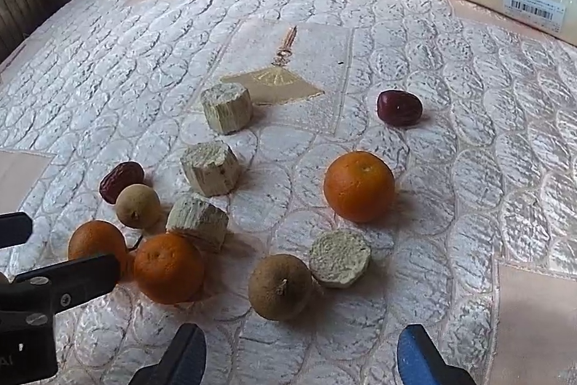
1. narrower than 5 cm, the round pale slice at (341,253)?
yes
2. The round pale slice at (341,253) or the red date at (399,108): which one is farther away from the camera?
I'd go with the red date.
